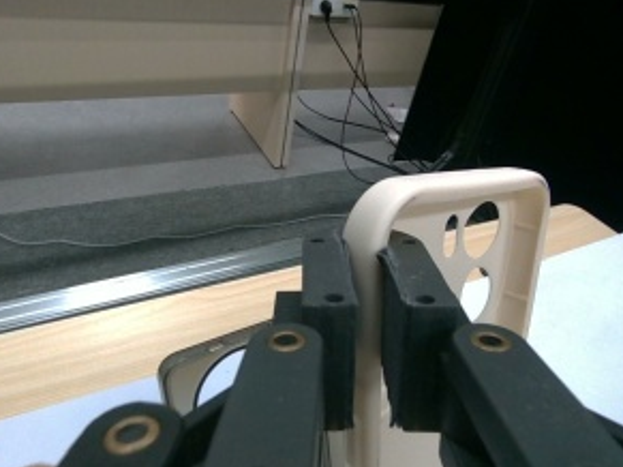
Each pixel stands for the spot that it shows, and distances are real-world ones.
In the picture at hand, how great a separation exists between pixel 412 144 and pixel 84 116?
4.763 feet

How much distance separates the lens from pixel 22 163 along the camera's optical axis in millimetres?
1751

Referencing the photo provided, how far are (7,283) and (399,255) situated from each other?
4.870 feet

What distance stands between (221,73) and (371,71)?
22.09 inches

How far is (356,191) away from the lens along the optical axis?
1863 millimetres

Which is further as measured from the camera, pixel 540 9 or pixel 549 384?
pixel 540 9

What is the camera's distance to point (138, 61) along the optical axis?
57.46 inches

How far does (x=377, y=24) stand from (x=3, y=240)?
1.41m

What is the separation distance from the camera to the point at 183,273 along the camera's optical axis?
1.39m

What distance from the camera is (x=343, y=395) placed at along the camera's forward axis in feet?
0.27

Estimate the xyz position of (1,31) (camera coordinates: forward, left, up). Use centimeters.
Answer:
(126.9, 84.1, 54.9)

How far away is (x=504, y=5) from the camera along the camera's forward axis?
1.30 m

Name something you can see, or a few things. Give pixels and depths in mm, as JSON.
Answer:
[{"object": "phone case", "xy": [499, 258], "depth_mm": 182}]

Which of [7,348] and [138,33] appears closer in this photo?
[7,348]

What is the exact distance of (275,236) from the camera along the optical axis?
159.0cm

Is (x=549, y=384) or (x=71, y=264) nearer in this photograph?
(x=549, y=384)

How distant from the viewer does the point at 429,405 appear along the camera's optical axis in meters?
0.08

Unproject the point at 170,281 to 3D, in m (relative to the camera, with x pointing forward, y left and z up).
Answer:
(1.359, 0.410, -0.140)
